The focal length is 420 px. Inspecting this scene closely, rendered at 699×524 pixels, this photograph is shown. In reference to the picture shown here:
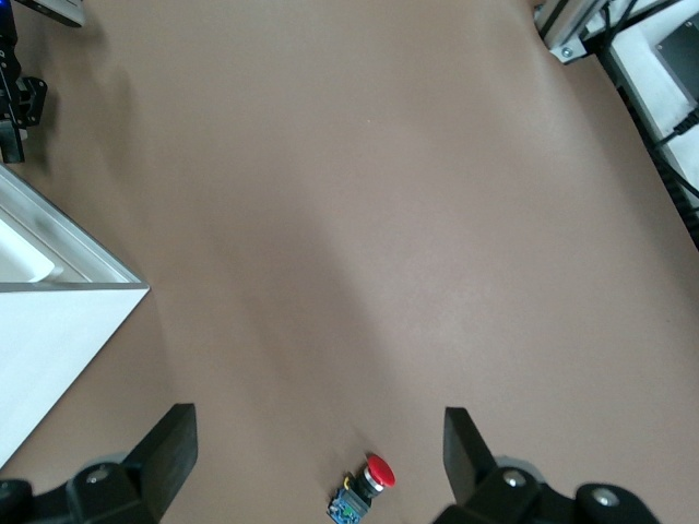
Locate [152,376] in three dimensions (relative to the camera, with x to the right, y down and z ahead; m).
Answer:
(-0.243, 0.137, 0.512)

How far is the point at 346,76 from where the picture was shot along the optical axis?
0.507 meters

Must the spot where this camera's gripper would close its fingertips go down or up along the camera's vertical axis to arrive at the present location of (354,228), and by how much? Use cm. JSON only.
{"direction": "up", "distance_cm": 10.1}

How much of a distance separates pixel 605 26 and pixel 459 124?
19.8cm

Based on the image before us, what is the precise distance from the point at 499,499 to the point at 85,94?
0.629 m

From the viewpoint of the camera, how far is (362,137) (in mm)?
503

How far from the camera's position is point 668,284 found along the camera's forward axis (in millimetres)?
474

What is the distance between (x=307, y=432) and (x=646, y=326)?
1.335ft

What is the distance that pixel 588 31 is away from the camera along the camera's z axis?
480 millimetres

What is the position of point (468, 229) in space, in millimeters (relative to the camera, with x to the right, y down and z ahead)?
(135, -39, 491)

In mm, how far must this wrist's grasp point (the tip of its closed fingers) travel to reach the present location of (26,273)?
323

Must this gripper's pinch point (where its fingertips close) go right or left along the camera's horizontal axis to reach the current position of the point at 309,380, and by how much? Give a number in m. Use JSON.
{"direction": "left", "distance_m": 0.039}

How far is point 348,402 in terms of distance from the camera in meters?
0.495

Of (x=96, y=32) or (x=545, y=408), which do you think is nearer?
(x=545, y=408)

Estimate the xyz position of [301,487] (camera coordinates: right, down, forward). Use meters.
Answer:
(-0.059, 0.264, 0.495)

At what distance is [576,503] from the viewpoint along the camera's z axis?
0.323 ft

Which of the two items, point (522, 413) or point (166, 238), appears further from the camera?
point (166, 238)

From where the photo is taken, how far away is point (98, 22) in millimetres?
530

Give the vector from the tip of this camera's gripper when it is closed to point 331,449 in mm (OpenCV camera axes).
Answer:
(-13, 158, 330)

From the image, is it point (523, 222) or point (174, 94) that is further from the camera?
point (174, 94)

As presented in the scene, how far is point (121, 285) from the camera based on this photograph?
46.0 cm

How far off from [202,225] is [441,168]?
29.5 cm

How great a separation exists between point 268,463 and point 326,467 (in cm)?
6.9

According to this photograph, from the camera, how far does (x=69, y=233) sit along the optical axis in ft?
1.602

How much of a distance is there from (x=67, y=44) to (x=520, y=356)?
678 mm
